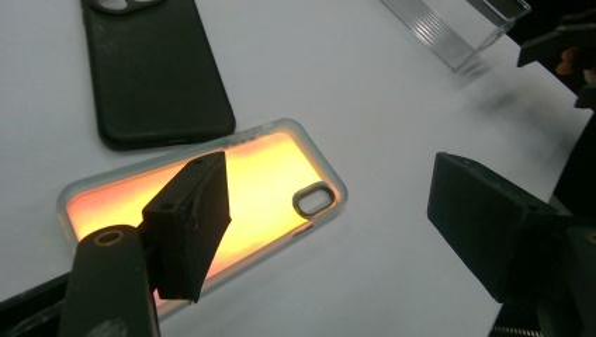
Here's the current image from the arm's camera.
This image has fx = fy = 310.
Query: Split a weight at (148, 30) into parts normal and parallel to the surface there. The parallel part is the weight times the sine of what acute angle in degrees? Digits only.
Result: 1
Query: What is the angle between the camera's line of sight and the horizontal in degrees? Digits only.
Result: 53
